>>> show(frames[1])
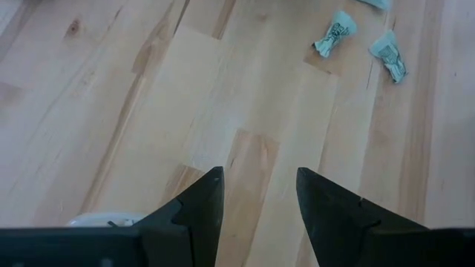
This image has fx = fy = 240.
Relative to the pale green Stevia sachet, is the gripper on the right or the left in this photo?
left
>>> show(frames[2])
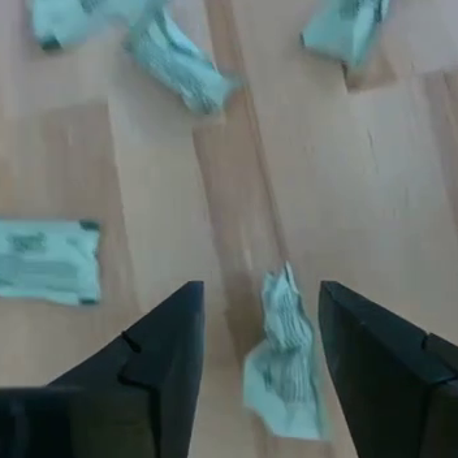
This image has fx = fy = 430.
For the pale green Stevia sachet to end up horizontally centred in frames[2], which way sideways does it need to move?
right
